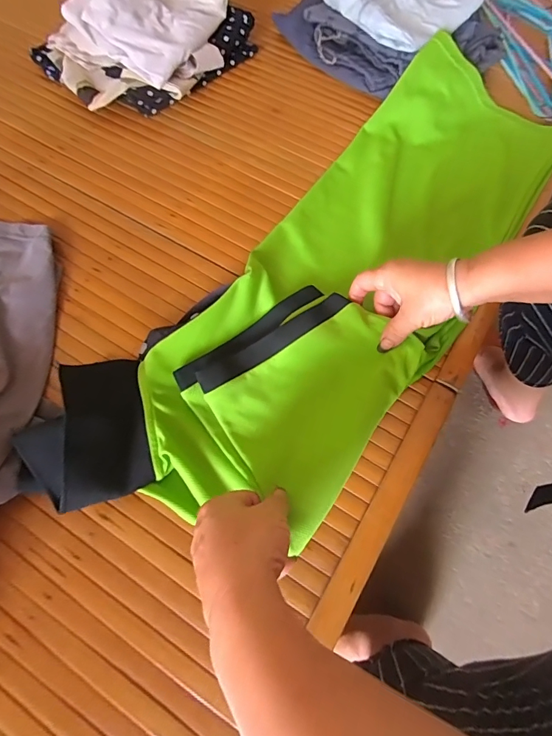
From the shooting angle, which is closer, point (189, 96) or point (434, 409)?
point (434, 409)

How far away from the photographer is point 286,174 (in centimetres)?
51.2

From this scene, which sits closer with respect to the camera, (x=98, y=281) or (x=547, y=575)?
(x=98, y=281)

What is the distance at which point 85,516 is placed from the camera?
0.38 meters

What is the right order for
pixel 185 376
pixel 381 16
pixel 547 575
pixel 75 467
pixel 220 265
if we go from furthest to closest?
pixel 547 575 → pixel 381 16 → pixel 220 265 → pixel 185 376 → pixel 75 467

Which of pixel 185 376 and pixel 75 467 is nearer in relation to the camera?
pixel 75 467

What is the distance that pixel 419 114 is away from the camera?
510 millimetres

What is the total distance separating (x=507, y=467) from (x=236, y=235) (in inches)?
22.89

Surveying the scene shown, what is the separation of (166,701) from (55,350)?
32.3cm

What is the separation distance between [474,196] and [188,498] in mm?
493

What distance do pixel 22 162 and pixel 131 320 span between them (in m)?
0.29

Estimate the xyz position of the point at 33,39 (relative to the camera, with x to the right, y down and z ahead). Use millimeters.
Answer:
(-375, -522, 657)

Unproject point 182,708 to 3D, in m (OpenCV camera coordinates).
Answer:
(-0.064, 0.247, 0.323)

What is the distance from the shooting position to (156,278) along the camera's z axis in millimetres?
463

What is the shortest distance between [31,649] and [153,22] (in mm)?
694

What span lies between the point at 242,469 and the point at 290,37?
0.66 m

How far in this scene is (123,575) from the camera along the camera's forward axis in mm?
360

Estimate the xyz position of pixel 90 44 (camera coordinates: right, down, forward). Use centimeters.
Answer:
(-23.9, -43.1, 54.0)

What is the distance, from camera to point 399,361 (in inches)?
14.69

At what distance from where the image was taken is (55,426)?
0.38m

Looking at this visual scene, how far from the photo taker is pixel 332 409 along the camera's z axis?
0.37 metres

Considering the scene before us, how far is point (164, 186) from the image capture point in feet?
1.69

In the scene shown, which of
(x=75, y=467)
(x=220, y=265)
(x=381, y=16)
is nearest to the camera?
(x=75, y=467)
